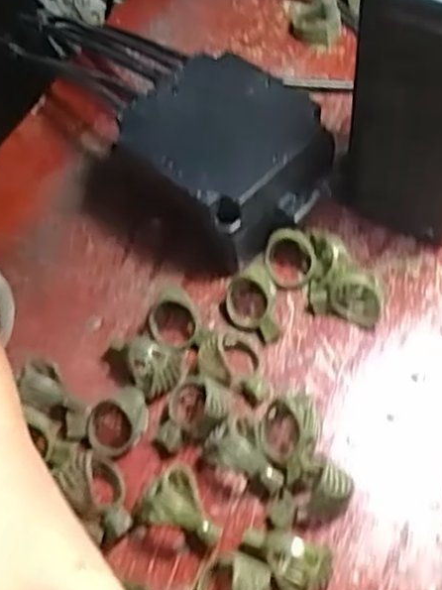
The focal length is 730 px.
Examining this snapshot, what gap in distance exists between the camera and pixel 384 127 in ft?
0.99

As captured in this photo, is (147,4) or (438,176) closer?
(438,176)

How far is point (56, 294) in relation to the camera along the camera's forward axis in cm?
34.2

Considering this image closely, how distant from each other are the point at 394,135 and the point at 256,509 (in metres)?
0.16

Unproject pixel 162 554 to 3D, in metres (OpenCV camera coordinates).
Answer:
(-0.021, 0.096, 0.279)

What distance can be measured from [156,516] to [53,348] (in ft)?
0.30

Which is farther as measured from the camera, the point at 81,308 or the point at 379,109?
the point at 81,308

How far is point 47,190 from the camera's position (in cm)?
38.1

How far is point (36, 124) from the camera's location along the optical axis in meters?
0.40

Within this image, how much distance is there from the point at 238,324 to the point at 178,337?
0.088 feet

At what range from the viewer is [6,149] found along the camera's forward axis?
1.297ft

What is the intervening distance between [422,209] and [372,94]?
64 mm

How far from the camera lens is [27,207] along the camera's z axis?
1.223 ft

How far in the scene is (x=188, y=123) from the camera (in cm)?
31.7

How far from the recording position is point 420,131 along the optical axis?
0.964 ft

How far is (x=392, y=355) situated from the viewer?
31.1 centimetres

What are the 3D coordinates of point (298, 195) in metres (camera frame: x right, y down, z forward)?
(0.035, -0.044, 0.321)

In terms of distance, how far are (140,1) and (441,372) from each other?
297mm

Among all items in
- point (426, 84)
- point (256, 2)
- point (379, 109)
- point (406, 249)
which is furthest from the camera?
point (256, 2)

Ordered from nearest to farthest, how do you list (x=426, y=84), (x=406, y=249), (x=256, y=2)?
(x=426, y=84) → (x=406, y=249) → (x=256, y=2)

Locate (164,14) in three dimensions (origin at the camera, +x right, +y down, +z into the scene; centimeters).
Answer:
(-3.5, -17.3, 43.9)

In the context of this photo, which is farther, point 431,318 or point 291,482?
point 431,318

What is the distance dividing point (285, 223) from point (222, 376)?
7.4cm
